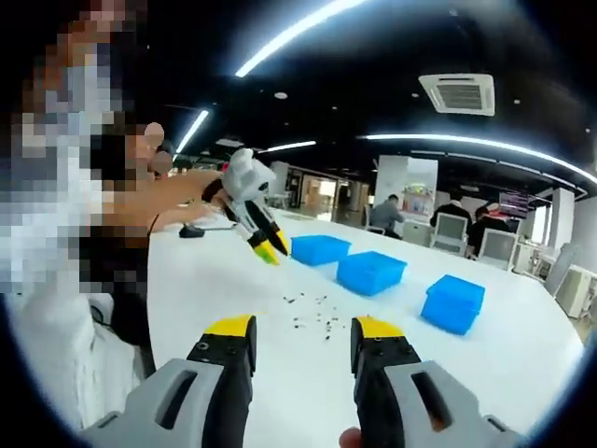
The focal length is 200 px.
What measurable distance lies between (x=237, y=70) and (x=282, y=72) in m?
0.651

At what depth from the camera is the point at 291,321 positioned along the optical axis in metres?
0.281

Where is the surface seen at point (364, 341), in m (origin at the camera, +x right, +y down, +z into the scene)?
(0.029, 0.055, 0.078)

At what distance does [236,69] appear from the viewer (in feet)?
6.956

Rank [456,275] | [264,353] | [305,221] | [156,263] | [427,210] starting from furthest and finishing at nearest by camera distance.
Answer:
[427,210] > [305,221] > [456,275] > [156,263] > [264,353]

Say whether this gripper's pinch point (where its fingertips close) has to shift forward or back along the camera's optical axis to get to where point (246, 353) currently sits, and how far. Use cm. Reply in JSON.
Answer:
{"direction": "back", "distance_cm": 6.0}

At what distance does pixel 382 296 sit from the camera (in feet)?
1.280

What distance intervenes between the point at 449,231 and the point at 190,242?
2725 millimetres

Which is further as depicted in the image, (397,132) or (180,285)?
(397,132)

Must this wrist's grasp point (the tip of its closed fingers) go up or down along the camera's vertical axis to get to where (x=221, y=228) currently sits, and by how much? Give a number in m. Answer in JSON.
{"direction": "up", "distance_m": 0.043}

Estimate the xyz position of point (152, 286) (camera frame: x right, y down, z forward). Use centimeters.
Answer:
(-28.7, 11.6, 28.2)

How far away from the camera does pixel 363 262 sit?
52.8 centimetres

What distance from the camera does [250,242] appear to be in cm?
33.2

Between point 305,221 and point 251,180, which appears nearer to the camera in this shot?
point 251,180

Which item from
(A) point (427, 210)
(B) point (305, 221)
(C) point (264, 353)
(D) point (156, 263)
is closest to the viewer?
(C) point (264, 353)

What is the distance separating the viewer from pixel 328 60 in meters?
1.818

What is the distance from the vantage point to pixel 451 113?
205.5 centimetres

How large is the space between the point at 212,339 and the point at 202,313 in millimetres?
236

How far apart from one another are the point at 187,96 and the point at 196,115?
81.1 centimetres

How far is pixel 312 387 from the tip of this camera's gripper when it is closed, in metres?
0.124

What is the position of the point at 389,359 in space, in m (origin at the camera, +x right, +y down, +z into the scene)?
(0.035, 0.055, 0.061)

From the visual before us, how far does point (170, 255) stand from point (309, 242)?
0.437 metres

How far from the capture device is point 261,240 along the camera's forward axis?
0.336 metres

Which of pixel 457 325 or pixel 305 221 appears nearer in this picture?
pixel 457 325

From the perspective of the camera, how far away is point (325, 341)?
0.794 ft

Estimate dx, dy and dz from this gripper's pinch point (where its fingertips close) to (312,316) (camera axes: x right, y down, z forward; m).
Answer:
(0.005, 0.095, 0.172)

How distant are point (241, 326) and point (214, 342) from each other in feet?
0.066
